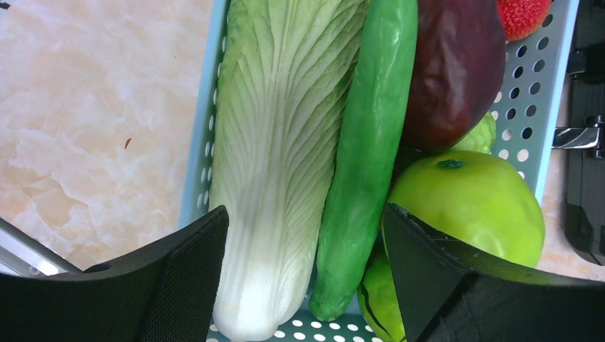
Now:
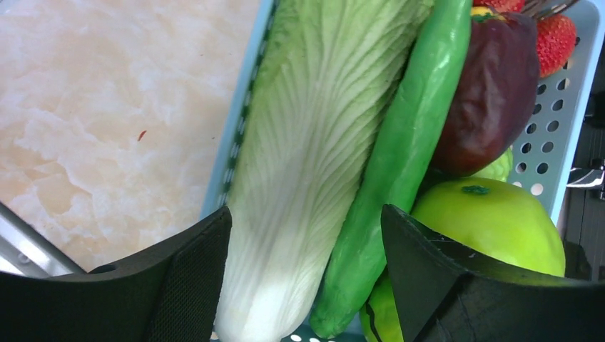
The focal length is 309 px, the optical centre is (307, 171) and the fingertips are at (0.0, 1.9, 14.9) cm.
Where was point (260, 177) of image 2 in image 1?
[232, 174]
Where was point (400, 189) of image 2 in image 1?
[371, 171]
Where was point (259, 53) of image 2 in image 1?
[220, 50]
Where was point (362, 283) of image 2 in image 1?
[351, 266]
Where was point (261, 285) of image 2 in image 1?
[247, 277]
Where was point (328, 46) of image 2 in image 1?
[278, 37]
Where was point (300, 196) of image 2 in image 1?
[271, 189]
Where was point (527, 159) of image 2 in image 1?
[512, 125]
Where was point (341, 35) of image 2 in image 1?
[289, 24]
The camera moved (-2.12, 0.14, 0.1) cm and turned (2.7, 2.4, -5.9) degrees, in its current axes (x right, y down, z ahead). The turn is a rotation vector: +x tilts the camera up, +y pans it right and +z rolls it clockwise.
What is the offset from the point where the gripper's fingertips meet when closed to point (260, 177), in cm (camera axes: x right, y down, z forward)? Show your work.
Match in image 1: (232, 174)
Lens distortion: small
Without the rotation = (232, 174) rotated by (-2.7, -2.4, 5.9) degrees = (217, 180)
Disparity in x = 217 − 260 = -43 px
Pixels from centre = 217 − 307 = -90 px
Depth = (focal length × move right − pixels from centre × move ahead) ÷ disparity = (309 × (-2.12) − (-90) × 0.1) ÷ (-43) = (-655.08 − (-9)) ÷ (-43) = -646.08 ÷ (-43) = 15.0 cm
Right of the camera = (x − centre x) × depth ÷ focal length = (260 − 307) × 15.0 ÷ 309 = -2.3 cm
Down from the camera = (y − centre y) × depth ÷ focal length = (177 − 171) × 15.0 ÷ 309 = 0.3 cm
Offset = (right, down, depth) − fingertips = (-2.3, 0.3, 15.0) − (0.0, 1.9, 14.9) = (-2.3, -1.6, 0.1) cm
Is that point where the fingertips would close? maybe
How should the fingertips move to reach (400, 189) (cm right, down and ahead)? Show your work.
Match in image 1: (371, 171)
Lens distortion: small
Without the rotation = (371, 171) rotated by (-2.7, -2.4, 5.9) degrees = (357, 191)
Disparity in x = 357 − 400 = -43 px
Pixels from centre = 357 − 307 = 50 px
Depth = (focal length × move right − pixels from centre × move ahead) ÷ disparity = (309 × (-2.12) − 50 × 0.1) ÷ (-43) = (-655.08 − 5) ÷ (-43) = -660.08 ÷ (-43) = 15.4 cm
Right of the camera = (x − centre x) × depth ÷ focal length = (400 − 307) × 15.4 ÷ 309 = 4.6 cm
Down from the camera = (y − centre y) × depth ÷ focal length = (189 − 171) × 15.4 ÷ 309 = 0.9 cm
Offset = (right, down, depth) − fingertips = (4.6, 0.9, 15.4) − (0.0, 1.9, 14.9) = (4.6, -1.0, 0.5) cm
Is that point where the fingertips would close? maybe
